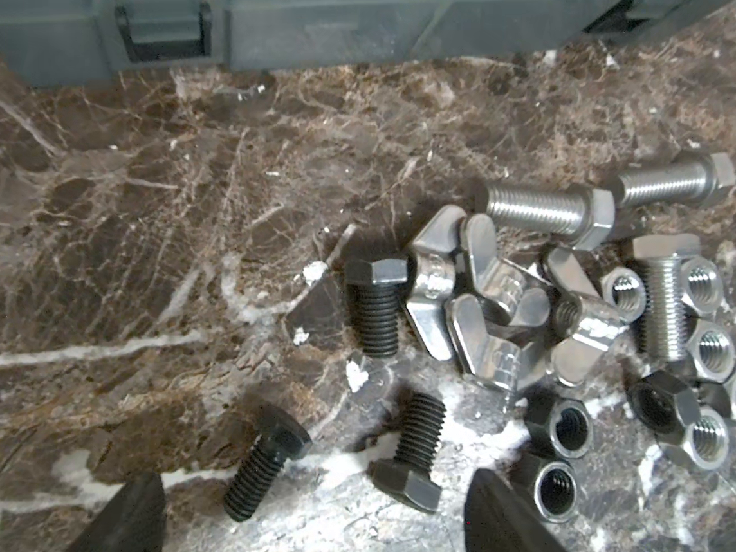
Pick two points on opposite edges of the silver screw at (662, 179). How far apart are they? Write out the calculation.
Actual size: about 5.2 cm
Edges: (611, 180), (735, 178)
Size in the image = sqrt((735 - 611)^2 + (180 - 178)^2) = 124 px
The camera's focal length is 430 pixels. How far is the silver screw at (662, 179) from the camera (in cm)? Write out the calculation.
Distance = focal length * actual size / size in the image = 430 * 5.2 / 124 = 18.0 cm
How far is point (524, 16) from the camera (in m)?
0.165
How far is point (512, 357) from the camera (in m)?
0.159
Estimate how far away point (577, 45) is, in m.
0.211
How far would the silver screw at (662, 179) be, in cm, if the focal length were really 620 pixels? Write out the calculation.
Distance = focal length * actual size / size in the image = 620 * 5.2 / 124 = 26.0 cm
